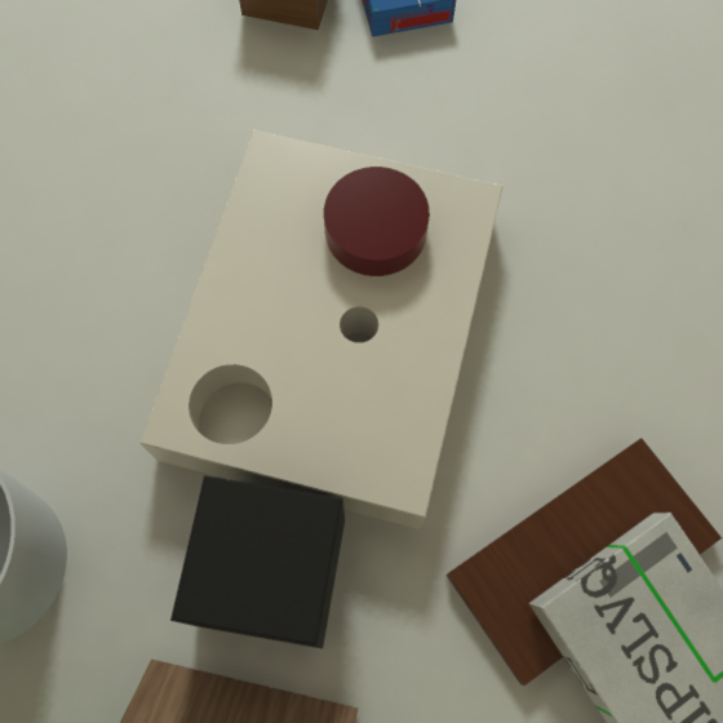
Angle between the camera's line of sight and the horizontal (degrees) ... 70 deg
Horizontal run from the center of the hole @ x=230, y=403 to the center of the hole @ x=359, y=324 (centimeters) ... 5.9 cm
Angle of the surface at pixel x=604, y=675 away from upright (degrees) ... 79 deg
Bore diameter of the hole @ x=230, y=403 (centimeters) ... 3.2 cm
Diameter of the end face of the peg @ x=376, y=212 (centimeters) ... 4.2 cm
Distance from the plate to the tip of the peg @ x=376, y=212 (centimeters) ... 1.5 cm
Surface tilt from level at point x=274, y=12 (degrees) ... 90 deg
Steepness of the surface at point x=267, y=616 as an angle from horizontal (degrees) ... 0 deg
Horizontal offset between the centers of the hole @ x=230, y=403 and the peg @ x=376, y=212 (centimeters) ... 9.4 cm
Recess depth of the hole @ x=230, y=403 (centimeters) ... 2.3 cm
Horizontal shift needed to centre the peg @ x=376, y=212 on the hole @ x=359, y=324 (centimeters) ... 4.3 cm
